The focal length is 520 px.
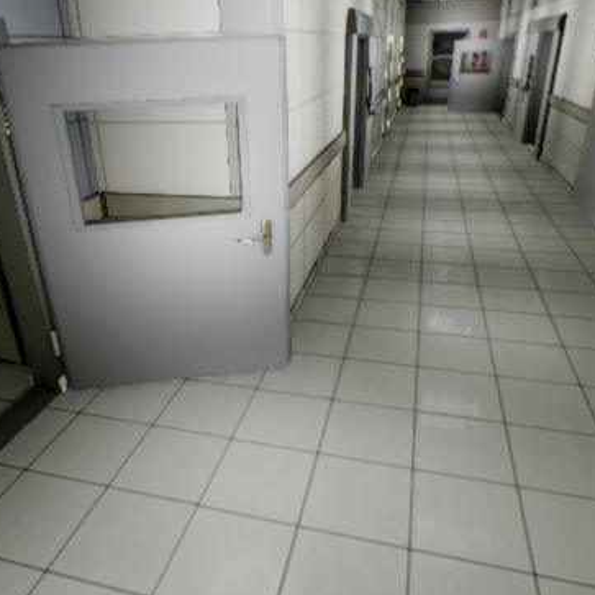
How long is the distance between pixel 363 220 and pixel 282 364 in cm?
358

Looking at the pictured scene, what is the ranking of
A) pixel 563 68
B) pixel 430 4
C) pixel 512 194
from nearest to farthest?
pixel 512 194 → pixel 563 68 → pixel 430 4

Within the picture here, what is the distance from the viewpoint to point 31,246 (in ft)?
9.77

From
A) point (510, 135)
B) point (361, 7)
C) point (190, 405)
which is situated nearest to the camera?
point (190, 405)

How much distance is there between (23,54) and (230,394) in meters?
2.21

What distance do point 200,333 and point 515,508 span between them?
200cm

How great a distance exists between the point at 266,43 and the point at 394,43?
1257 centimetres

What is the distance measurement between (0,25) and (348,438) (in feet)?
9.39

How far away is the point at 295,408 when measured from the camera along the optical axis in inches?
127

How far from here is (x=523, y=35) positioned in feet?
41.9

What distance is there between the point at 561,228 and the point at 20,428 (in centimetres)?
598

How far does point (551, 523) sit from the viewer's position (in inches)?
97.6

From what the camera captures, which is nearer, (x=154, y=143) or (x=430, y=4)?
(x=154, y=143)

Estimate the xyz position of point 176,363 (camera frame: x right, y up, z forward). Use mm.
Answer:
(-810, -433, 3411)

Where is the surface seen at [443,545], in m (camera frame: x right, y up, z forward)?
(0.63, -1.09, 2.36)

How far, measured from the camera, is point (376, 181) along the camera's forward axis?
28.5 ft

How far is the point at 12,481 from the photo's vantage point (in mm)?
2657

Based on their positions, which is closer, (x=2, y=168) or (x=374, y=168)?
(x=2, y=168)

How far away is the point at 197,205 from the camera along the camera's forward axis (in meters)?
3.45

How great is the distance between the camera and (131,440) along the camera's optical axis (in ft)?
9.70

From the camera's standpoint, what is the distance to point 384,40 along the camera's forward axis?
35.4 ft

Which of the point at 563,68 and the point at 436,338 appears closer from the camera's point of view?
the point at 436,338

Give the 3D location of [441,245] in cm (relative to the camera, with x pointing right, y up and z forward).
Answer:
(156, 57, 588)
